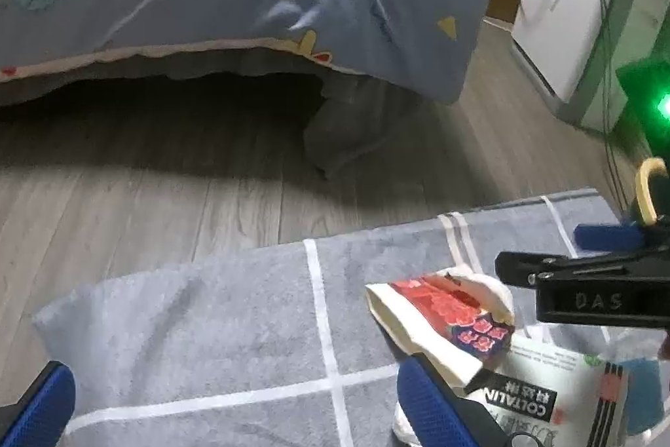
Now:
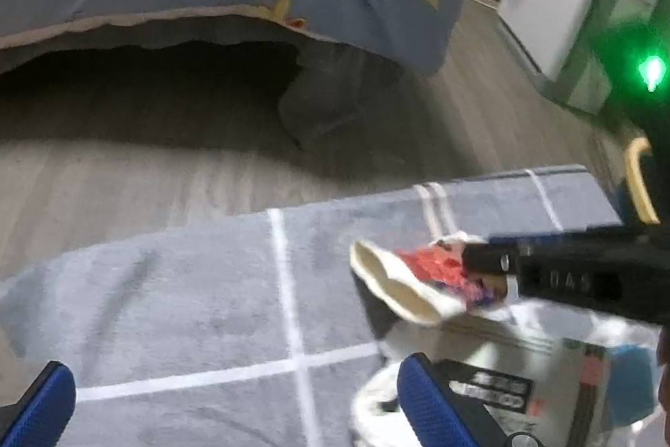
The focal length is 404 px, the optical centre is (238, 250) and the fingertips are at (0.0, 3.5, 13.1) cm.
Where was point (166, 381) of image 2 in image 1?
[210, 400]
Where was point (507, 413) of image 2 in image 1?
[531, 420]
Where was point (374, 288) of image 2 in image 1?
[402, 312]
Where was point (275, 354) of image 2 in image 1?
[312, 374]
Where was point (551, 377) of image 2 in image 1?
[573, 389]
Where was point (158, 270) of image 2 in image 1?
[201, 297]
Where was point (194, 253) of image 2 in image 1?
[235, 281]
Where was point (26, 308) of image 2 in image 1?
[71, 332]
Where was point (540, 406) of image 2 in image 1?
[562, 415]
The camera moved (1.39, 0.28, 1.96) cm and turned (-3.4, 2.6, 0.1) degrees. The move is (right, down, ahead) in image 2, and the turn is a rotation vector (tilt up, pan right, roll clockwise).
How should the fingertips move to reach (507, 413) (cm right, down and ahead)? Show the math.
In image 1: (531, 420)
Lens distortion: too large to triangulate
Estimated depth ≈ 16.7 cm
Right of the camera ≈ 14.3 cm
Down from the camera ≈ 8.7 cm
From the fingertips = (right, down, depth) - fingertips = (14.3, 8.7, 16.7) - (0.0, 3.5, 13.1) = (14.3, 5.2, 3.6) cm
Would the fingertips close on that exact spot? no
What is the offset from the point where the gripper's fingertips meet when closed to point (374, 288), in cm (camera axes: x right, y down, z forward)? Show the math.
In image 1: (402, 312)
Lens distortion: small
Without the rotation = (402, 312) rotated by (3.4, -2.6, -0.1) degrees = (380, 287)
Disparity in x = 380 - 374 = 6 px, too small to triangulate
Estimated depth ≈ 22.2 cm
Right of the camera ≈ 7.8 cm
Down from the camera ≈ 2.1 cm
From the fingertips = (right, down, depth) - fingertips = (7.8, 2.1, 22.2) - (0.0, 3.5, 13.1) = (7.8, -1.4, 9.1) cm
Would the fingertips close on that exact spot? no
